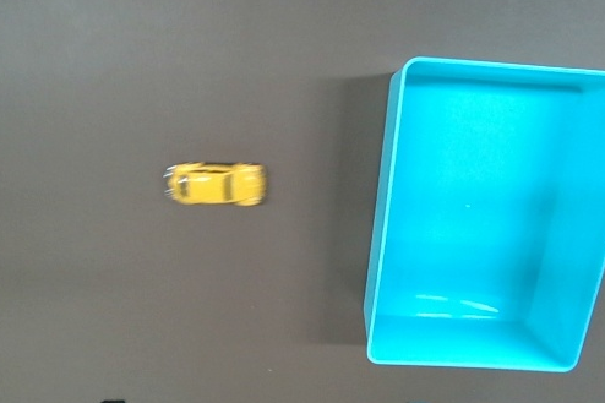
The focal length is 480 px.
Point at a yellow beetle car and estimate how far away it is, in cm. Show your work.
Pixel: (238, 184)
Endpoints: (165, 184), (265, 184)
Apparent span = 265 - 165 = 100 px
True span ≈ 11.9 cm
Depth = focal length · true span / apparent span = 480 · 11.9 / 100 = 57.1 cm
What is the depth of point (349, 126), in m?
0.545
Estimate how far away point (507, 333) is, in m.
0.596
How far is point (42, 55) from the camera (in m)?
0.516
